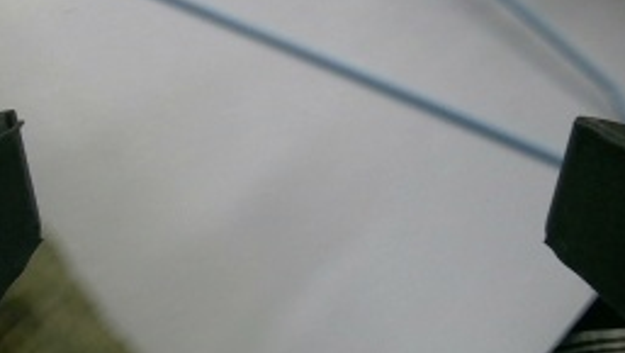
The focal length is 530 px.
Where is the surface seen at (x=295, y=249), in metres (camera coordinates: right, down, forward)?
(-0.008, 0.031, 0.226)

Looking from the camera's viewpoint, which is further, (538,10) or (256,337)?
(538,10)

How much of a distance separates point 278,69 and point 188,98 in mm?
49

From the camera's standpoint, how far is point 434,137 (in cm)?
26.5

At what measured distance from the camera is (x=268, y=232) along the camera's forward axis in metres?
0.23

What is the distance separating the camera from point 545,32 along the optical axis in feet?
1.02

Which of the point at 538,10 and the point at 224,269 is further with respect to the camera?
the point at 538,10

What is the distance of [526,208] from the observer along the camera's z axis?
253mm

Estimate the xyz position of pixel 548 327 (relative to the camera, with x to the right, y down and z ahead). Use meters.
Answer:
(0.097, 0.062, 0.226)

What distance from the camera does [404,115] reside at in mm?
270

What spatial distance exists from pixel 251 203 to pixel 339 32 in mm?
115

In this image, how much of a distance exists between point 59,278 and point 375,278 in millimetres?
128

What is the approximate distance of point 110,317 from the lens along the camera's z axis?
0.658 ft

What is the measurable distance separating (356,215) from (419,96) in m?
0.08

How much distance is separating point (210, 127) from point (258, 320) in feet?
0.31

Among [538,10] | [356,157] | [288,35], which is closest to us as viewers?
[356,157]

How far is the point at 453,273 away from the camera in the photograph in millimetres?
231

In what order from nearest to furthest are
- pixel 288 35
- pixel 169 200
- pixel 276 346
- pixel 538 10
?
1. pixel 276 346
2. pixel 169 200
3. pixel 288 35
4. pixel 538 10

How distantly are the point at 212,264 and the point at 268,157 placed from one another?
58 mm

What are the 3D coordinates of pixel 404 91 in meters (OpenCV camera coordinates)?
(0.046, -0.043, 0.276)

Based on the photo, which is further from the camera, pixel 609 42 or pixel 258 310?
pixel 609 42

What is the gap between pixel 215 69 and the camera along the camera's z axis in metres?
0.27

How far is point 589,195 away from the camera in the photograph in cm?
8.5
